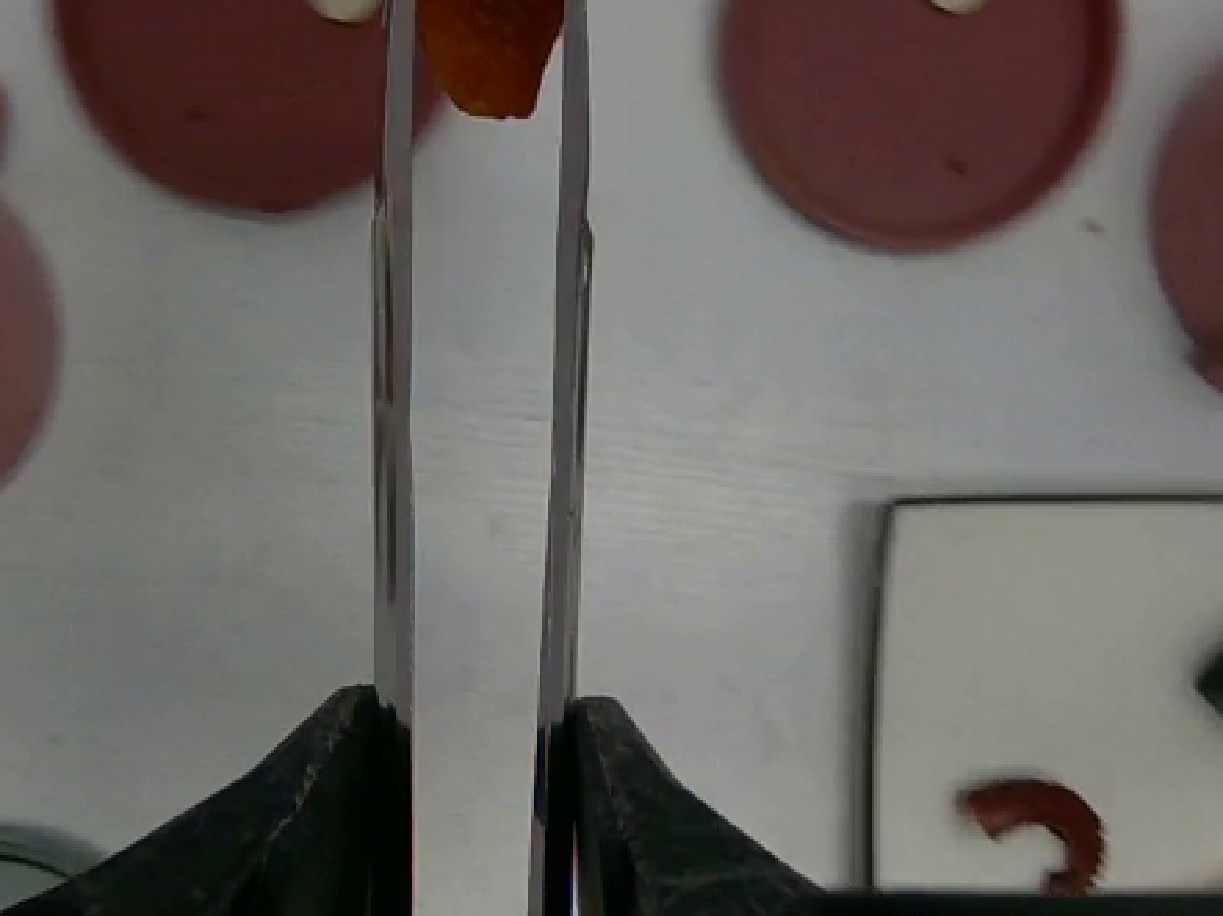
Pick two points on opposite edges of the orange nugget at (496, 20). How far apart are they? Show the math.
Actual size ≈ 2.3 cm
Edges: (419, 20), (560, 20)
Apparent size = 560 - 419 = 141 px
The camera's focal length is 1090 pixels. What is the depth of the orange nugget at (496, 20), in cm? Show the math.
Distance from the camera = focal length · actual size / apparent size = 1090 · 2.3 / 141 = 17.8 cm
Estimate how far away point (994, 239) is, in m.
0.403
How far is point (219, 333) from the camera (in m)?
0.380
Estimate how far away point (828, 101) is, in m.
0.390
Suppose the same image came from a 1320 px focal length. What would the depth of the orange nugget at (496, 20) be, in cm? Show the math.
Distance from the camera = focal length · actual size / apparent size = 1320 · 2.3 / 141 = 21.5 cm
